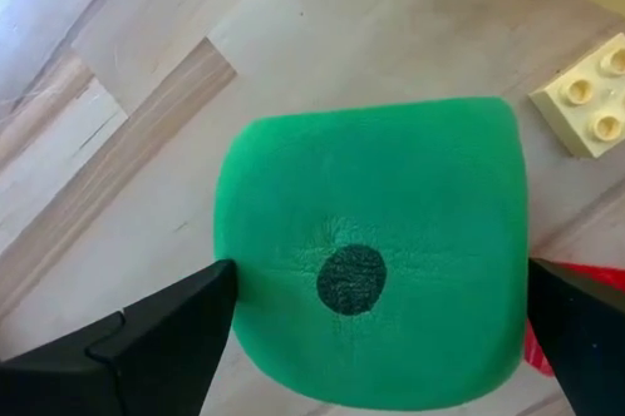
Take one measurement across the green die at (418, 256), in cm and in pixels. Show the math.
Real size ~ 7.2 cm
Edges: (238, 273), (526, 246)
Size in pixels = sqrt((526 - 238)**2 + (273 - 246)**2) = 289 px
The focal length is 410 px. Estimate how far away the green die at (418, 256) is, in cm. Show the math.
Depth = focal length * real size / size in pixels = 410 * 7.2 / 289 = 10.2 cm
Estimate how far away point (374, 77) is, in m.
0.172
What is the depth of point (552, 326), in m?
0.093
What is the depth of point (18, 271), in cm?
21.1
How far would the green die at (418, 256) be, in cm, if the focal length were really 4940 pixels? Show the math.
Depth = focal length * real size / size in pixels = 4940 * 7.2 / 289 = 123.1 cm
